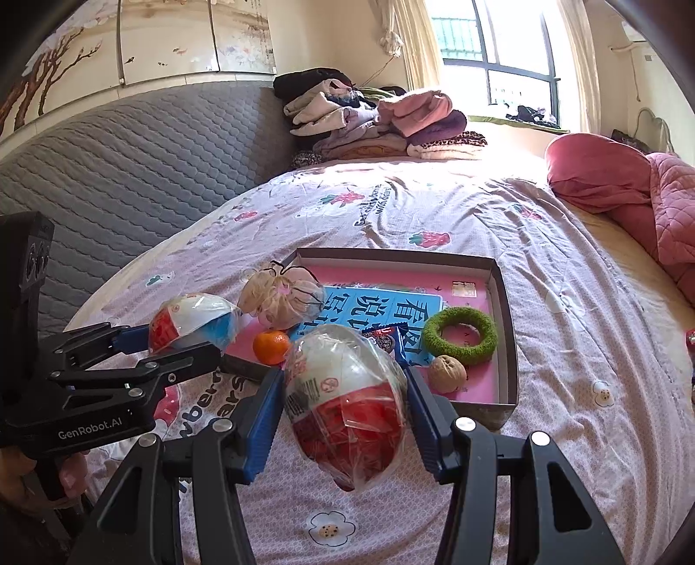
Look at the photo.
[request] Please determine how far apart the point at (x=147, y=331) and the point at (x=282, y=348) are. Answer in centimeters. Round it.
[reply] 13 centimeters
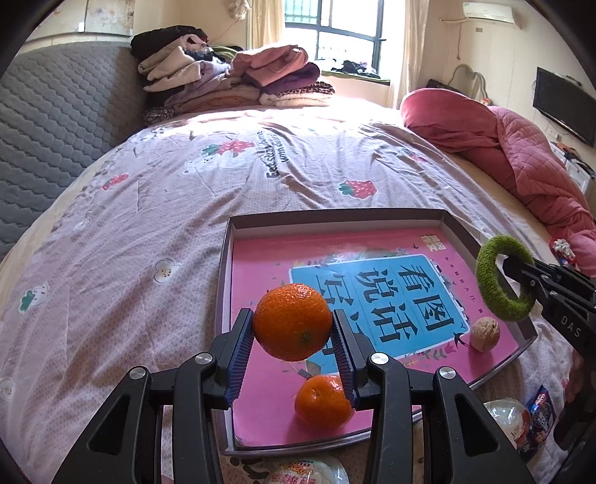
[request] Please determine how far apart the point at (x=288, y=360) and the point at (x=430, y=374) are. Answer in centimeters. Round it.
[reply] 7 centimeters
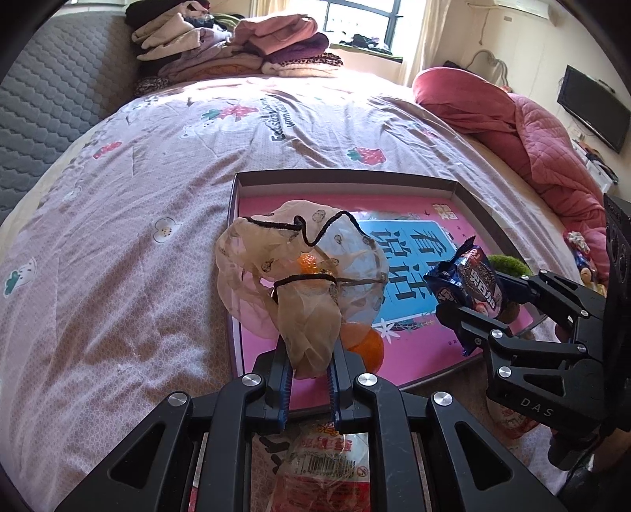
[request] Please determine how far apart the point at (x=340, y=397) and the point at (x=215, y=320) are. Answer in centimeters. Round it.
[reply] 12 centimeters
